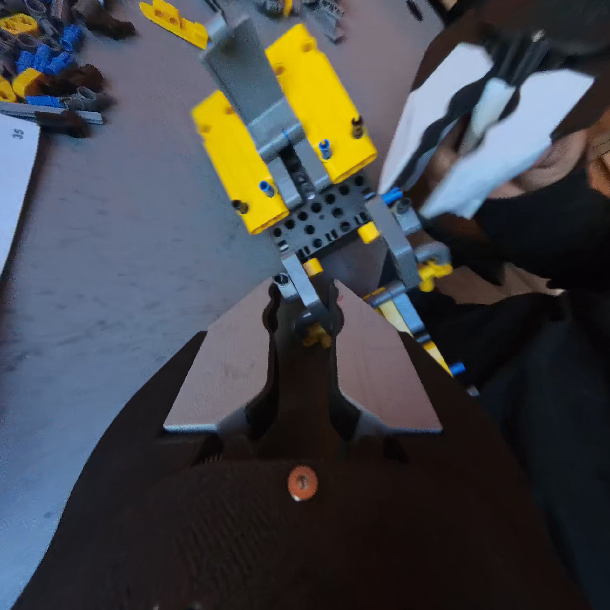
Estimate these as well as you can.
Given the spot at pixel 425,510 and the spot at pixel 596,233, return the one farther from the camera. spot at pixel 596,233
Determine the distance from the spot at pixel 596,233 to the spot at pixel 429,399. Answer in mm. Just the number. 328
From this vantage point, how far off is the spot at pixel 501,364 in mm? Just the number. 194
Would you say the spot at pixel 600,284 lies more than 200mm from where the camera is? Yes.
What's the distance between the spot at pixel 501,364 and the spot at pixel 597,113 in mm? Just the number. 154
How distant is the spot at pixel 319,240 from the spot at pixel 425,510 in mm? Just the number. 112
